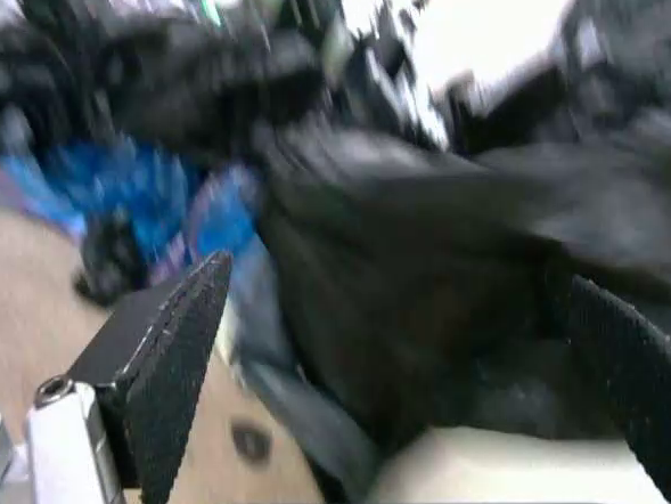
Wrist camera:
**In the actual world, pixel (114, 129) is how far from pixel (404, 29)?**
Approximately 0.547m.

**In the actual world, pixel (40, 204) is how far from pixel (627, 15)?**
Approximately 0.856m.

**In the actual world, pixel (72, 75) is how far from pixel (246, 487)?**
Approximately 0.588m.

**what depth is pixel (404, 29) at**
Approximately 0.312m.

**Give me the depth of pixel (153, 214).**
Approximately 0.643m.

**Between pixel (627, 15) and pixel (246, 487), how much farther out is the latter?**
Approximately 0.113m.

